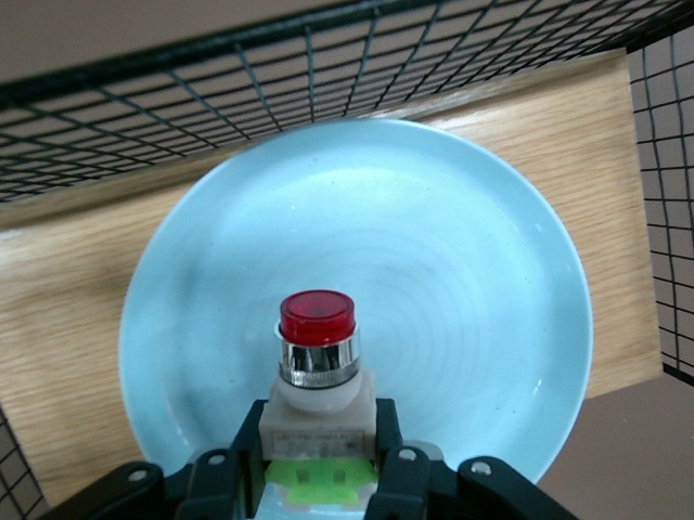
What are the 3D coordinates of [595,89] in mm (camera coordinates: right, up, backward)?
(130, 93, -220)

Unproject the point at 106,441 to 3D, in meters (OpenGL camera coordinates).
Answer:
(-0.132, -0.096, -0.226)

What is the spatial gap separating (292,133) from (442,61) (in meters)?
0.064

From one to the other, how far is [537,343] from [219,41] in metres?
0.192

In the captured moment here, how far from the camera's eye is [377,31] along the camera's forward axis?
0.117 meters

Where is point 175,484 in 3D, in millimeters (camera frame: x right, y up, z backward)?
(-47, -59, -112)

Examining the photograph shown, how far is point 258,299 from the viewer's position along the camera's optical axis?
195 mm

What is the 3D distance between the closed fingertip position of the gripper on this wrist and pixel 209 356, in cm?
6.5

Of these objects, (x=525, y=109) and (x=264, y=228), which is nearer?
(x=264, y=228)

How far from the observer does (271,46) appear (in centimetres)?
10.7

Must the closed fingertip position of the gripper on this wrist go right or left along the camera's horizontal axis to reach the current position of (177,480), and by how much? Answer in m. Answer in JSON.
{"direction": "left", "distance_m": 0.037}

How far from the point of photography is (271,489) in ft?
0.518

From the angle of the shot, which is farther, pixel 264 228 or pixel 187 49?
pixel 264 228

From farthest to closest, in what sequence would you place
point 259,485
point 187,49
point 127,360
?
point 127,360
point 259,485
point 187,49

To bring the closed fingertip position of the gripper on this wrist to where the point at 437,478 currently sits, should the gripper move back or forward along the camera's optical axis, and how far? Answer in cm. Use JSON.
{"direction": "back", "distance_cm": 5.1}

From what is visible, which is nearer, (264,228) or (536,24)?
(536,24)

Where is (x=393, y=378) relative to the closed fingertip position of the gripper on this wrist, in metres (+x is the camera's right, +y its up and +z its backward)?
(0.031, 0.006, -0.043)

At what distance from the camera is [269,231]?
0.187 meters

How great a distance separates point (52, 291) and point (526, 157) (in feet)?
0.836

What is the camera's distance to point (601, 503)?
0.412m

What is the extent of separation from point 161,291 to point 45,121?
2.94 inches

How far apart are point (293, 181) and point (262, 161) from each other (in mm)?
16

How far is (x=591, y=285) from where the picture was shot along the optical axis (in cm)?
24.0

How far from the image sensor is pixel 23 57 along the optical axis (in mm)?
286

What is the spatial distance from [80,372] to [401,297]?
0.567 feet

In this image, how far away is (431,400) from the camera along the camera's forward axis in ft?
0.691

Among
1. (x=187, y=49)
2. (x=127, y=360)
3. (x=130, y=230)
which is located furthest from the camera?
(x=130, y=230)
